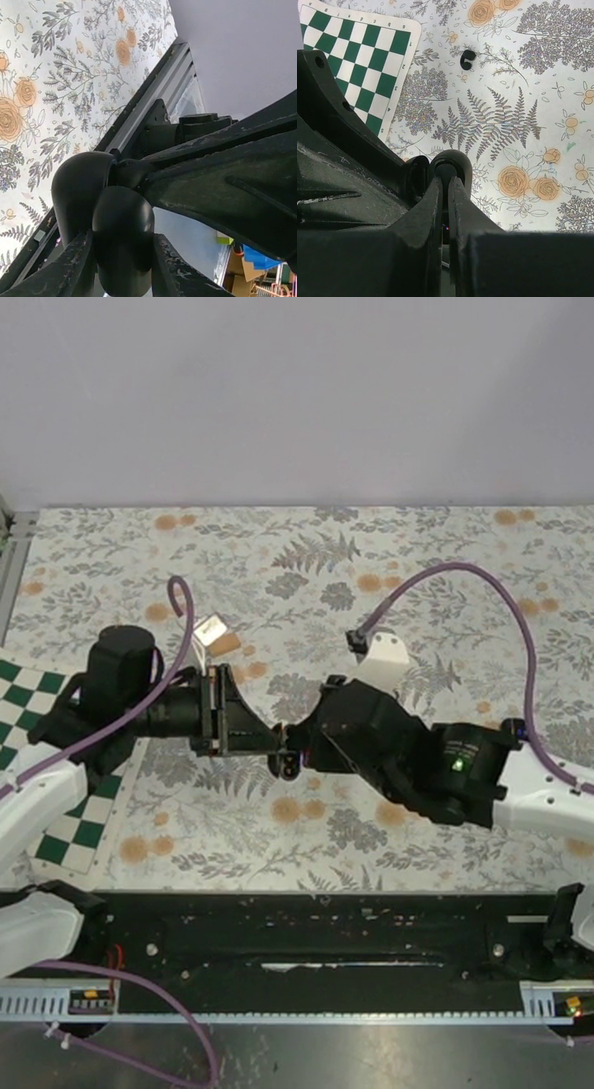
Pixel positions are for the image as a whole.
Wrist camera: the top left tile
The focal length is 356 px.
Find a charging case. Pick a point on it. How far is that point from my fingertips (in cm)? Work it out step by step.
Where the fingertips would meet: pixel (121, 239), depth ≈ 14.9 cm
Charging case: pixel (122, 225), depth ≈ 12.3 cm
Forward = object depth − fingertip depth = 12.3 − 14.9 = -2.6 cm
Right of the fingertips ≈ 0.1 cm
Down from the fingertips ≈ -0.8 cm
Total distance = √(forward² + right² + down²) = √((-2.6)² + 0.1² + (-0.8)²) = 2.7 cm
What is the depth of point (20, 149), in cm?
35.9
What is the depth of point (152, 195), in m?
0.144
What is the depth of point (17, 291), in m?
0.084
